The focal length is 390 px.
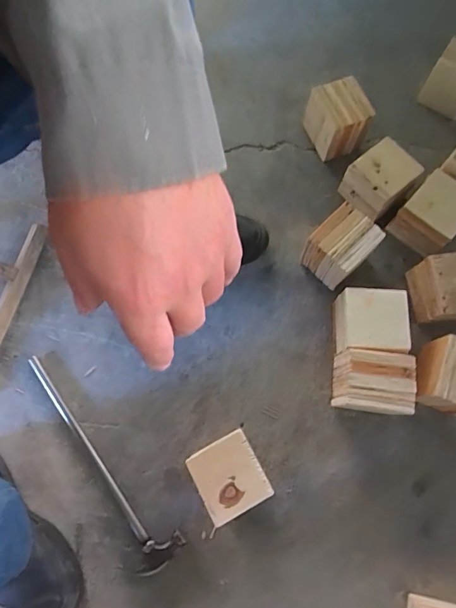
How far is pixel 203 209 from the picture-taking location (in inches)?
8.14

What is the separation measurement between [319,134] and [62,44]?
0.72m

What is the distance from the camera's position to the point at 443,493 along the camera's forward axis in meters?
0.60

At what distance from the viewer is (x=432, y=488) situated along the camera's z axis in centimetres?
60.7

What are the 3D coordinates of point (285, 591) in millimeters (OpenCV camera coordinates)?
(82, 414, 567)

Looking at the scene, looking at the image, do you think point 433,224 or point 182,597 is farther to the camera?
point 433,224

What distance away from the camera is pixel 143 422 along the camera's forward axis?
623 mm

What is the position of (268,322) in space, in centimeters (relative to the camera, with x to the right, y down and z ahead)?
(6.8, 3.1, 67.2)

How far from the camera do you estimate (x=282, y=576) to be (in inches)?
22.52

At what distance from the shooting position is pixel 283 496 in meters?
0.60

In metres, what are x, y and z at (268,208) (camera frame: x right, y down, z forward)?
(0.078, -0.186, 0.770)

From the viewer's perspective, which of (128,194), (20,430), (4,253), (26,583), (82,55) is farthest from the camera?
(4,253)

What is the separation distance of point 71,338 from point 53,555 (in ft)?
1.02

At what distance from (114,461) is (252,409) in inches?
8.95

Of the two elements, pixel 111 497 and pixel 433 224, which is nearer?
pixel 111 497

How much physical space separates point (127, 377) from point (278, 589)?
38.2 cm

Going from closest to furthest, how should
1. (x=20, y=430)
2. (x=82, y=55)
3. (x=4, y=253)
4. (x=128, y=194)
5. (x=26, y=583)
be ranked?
(x=82, y=55) → (x=128, y=194) → (x=26, y=583) → (x=20, y=430) → (x=4, y=253)

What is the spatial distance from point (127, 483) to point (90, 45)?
59.1cm

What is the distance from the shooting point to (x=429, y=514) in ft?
1.97

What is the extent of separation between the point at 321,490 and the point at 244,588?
6.91 inches

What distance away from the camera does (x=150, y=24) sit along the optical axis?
16.1 centimetres

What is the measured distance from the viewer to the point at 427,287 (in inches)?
25.09

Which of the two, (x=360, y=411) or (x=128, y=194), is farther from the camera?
(x=360, y=411)
